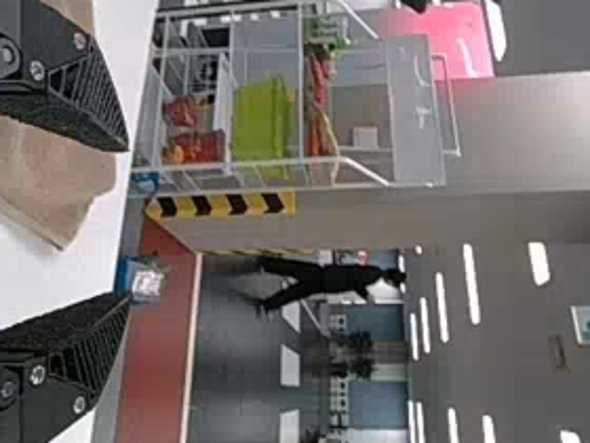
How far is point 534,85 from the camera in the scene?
236.8 cm

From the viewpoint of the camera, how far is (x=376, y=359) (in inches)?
558.81

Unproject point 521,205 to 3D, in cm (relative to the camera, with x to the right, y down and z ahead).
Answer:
(114.1, -8.0, 229.9)

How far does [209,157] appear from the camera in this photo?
177.9cm

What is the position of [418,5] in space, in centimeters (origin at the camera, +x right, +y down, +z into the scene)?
(58.6, -102.7, 216.2)

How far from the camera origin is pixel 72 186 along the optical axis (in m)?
0.489

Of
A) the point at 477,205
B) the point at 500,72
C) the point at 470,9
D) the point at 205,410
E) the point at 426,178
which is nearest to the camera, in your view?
the point at 426,178

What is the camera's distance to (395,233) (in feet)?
8.825

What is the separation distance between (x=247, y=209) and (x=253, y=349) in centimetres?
294.1

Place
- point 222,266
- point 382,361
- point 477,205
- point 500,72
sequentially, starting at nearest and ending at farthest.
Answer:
1. point 477,205
2. point 222,266
3. point 500,72
4. point 382,361

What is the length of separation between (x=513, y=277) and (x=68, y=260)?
16.491 feet

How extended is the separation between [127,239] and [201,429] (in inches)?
68.63

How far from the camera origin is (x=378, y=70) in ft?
8.042

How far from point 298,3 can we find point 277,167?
2.217 ft

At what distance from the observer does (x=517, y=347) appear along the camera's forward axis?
15.465ft

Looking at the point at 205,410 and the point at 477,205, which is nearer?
the point at 477,205

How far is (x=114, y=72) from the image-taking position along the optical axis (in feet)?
1.939

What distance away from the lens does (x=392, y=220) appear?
250.5 cm

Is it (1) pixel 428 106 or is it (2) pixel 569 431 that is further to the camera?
(2) pixel 569 431

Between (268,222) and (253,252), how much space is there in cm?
55.9

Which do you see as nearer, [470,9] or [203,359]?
[470,9]

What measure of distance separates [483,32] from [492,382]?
14.957ft

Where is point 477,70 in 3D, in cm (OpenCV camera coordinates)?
(103.0, -85.2, 257.3)
